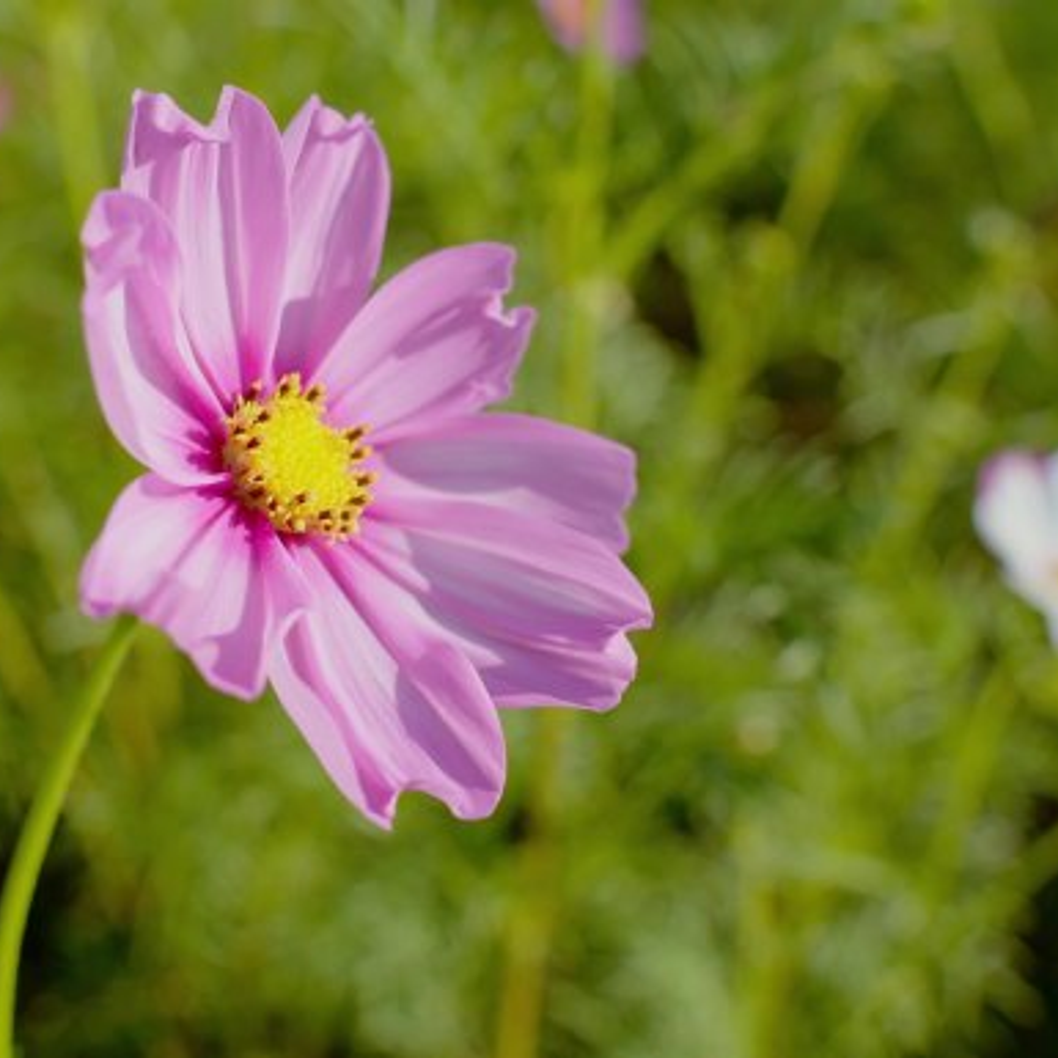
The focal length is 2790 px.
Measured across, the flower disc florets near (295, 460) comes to 1.3 cm.
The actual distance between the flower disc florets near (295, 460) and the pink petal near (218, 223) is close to 2.3 cm.
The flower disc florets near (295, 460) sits 25.0 cm from the camera.
